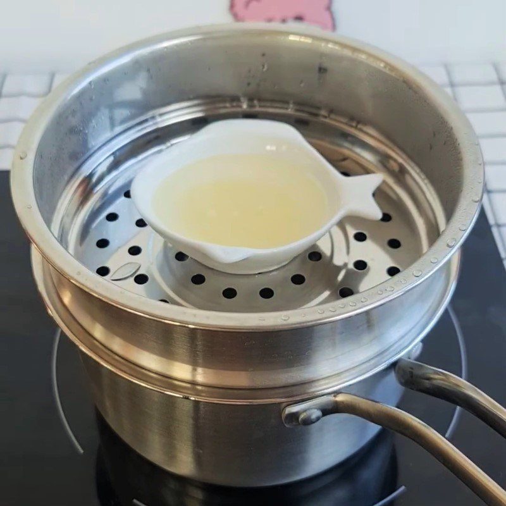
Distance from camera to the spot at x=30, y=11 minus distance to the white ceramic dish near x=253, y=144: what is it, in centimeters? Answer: about 14.1cm
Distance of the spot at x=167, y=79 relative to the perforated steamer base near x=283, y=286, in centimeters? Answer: about 11.2cm
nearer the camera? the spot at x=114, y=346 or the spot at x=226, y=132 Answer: the spot at x=114, y=346
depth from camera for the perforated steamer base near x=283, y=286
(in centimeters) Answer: about 42.2cm
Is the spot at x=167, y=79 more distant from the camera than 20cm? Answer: yes
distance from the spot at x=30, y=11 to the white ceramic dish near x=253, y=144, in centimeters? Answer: about 21.1cm
